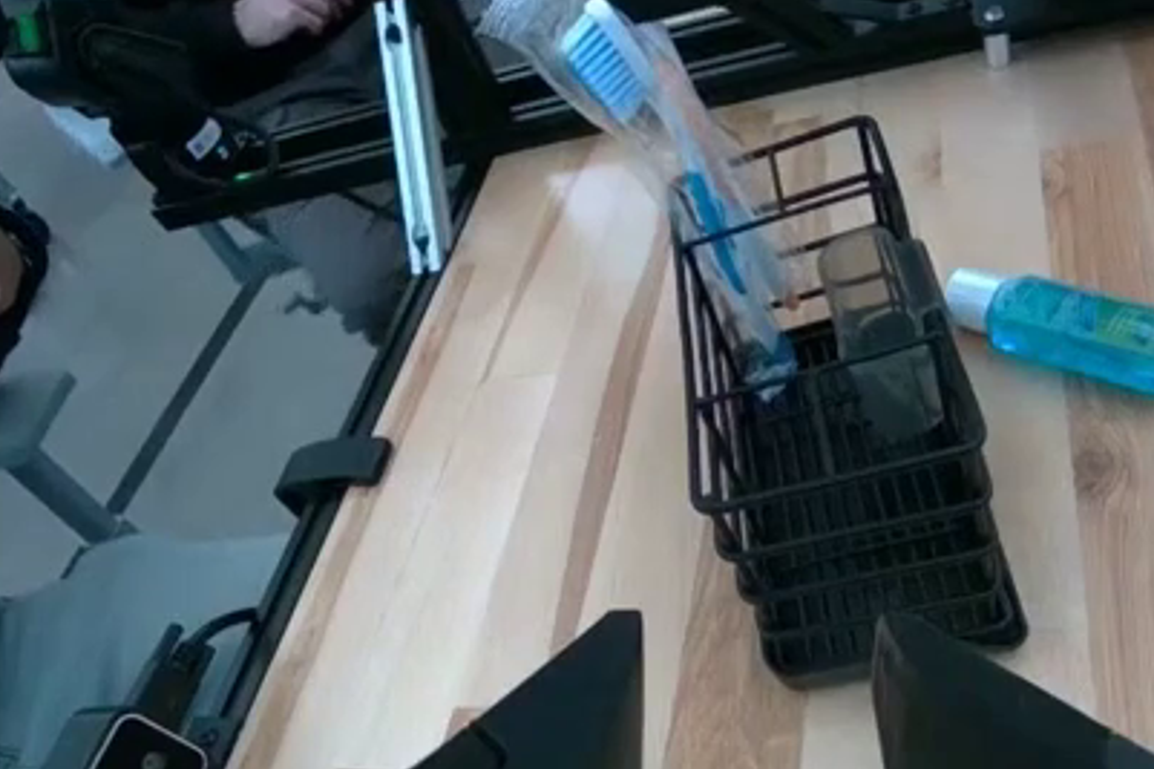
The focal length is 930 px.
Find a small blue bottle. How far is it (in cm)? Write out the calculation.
Location: (1115, 341)
Edge pixels: (1060, 367), (1079, 288)
Size in the image = √((1079 - 1060)² + (367 - 288)²) = 81 px
Real size ≈ 3.1 cm
Distance from the camera = focal length × real size / size in the image = 930 × 3.1 / 81 = 35.6 cm
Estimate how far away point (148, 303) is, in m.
2.357
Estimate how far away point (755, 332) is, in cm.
36.1
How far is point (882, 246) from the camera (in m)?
0.290
